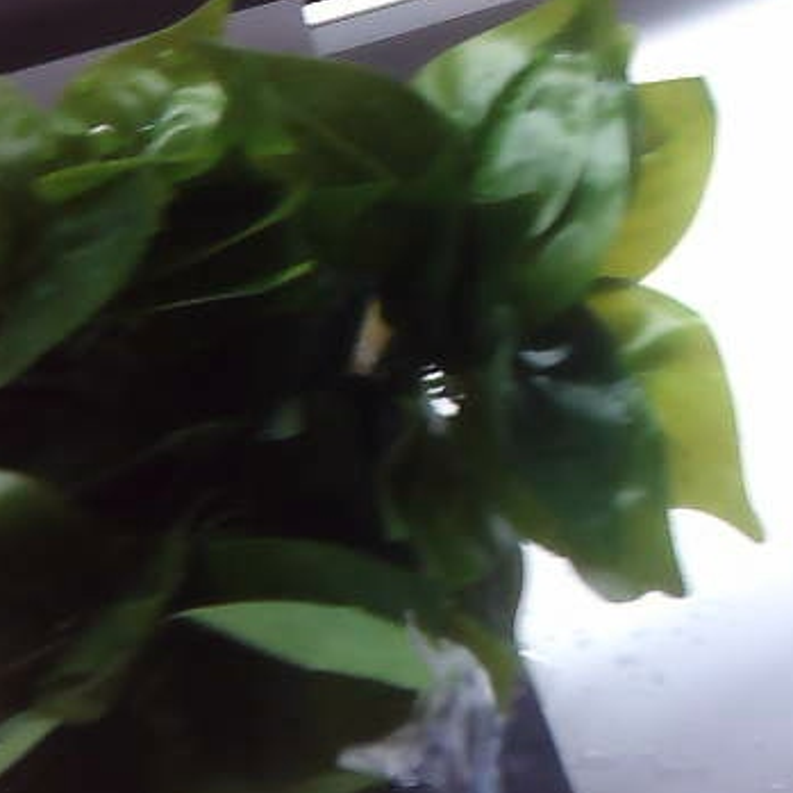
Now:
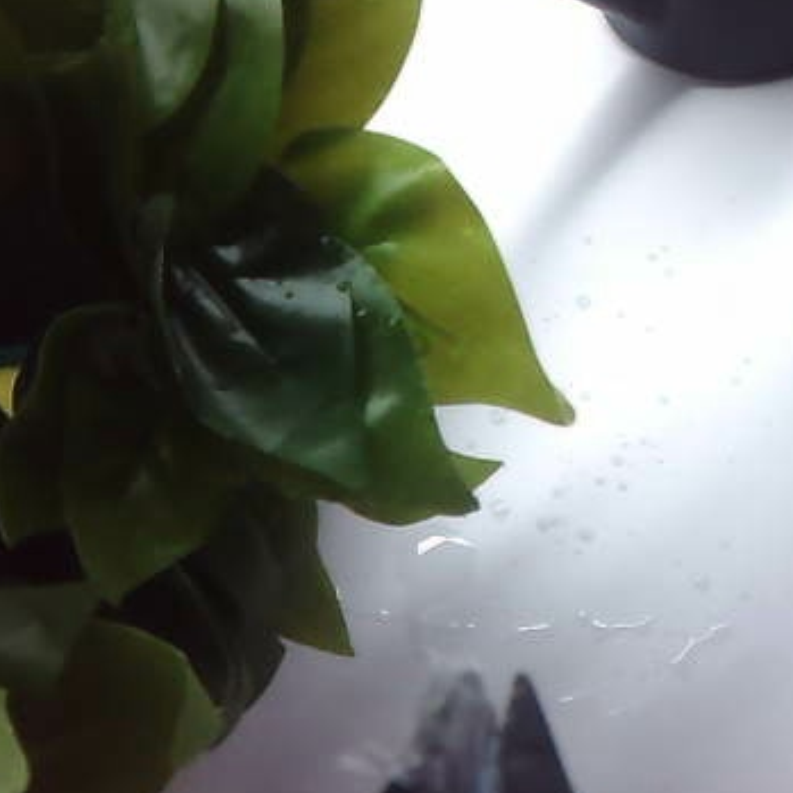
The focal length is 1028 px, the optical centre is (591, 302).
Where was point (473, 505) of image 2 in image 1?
[684, 591]
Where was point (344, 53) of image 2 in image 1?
[639, 225]
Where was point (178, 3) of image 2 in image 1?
[545, 170]
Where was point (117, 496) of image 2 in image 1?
[440, 523]
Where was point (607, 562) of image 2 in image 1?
[674, 697]
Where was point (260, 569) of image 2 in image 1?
[498, 610]
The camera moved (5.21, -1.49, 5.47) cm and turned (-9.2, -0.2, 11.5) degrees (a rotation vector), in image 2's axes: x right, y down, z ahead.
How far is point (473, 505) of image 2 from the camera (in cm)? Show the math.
Same point in image 1: (684, 591)
Lens distortion: small
Corrected for the turn = (684, 591) rotated by (9.2, 0.2, -11.5) degrees = (723, 397)
Shift in x = 723 − 473 = 250 px
Pixels from centre = 723 − 591 = 132 px
Depth = (focal length × move right − pixels from centre × move ahead) / shift = (1028 × 5.21 − 132 × 5.47) / 250 = (5355.88 − 722.04) / 250 = 4633.84 / 250 = 18.5 cm
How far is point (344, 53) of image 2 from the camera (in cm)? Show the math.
Same point in image 1: (639, 225)
Lens distortion: small
Corrected for the turn = (639, 225) rotated by (9.2, 0.2, -11.5) degrees = (610, 48)
Shift in x = 610 − 344 = 266 px
Pixels from centre = 610 − 591 = 19 px
Depth = (focal length × move right − pixels from centre × move ahead) / shift = (1028 × 5.21 − 19 × 5.47) / 266 = (5355.88 − 103.93) / 266 = 5251.95 / 266 = 19.7 cm
